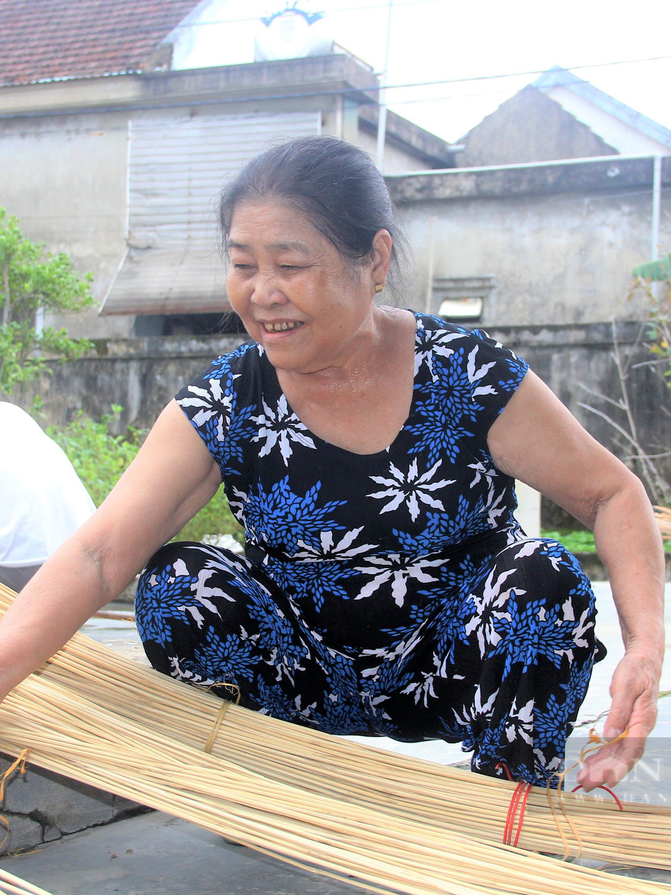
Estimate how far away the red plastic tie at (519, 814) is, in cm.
123.3
